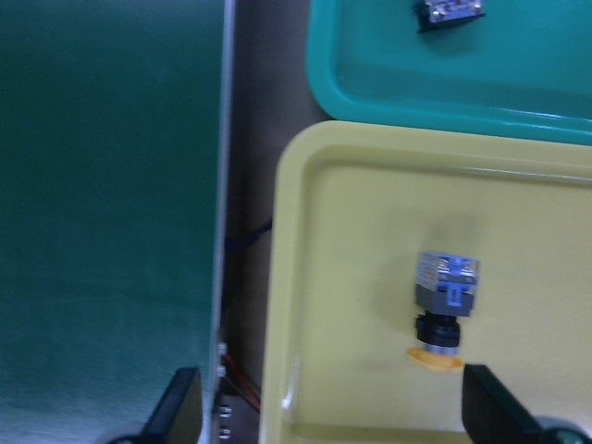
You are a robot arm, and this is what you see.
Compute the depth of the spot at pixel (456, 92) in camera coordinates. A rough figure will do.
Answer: 284 millimeters.
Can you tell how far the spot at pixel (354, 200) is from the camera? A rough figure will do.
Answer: 295 millimeters.
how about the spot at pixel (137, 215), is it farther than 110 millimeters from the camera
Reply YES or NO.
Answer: YES.
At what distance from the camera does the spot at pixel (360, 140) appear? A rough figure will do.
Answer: 258 millimeters.
